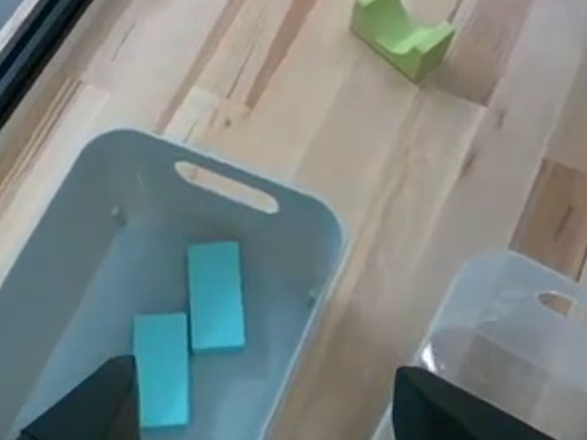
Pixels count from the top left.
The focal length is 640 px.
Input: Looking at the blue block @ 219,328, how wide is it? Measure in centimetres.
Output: 2.9 cm
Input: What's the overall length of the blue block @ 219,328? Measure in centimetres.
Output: 6.0 cm
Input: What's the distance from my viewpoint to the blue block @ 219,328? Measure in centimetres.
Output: 35.1 cm
